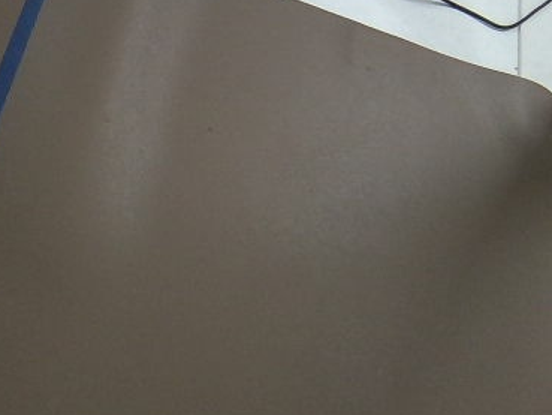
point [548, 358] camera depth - 44.0 cm.
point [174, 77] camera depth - 41.4 cm.
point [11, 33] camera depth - 38.5 cm.
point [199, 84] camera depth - 41.9 cm.
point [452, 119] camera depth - 48.1 cm.
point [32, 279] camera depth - 34.2 cm.
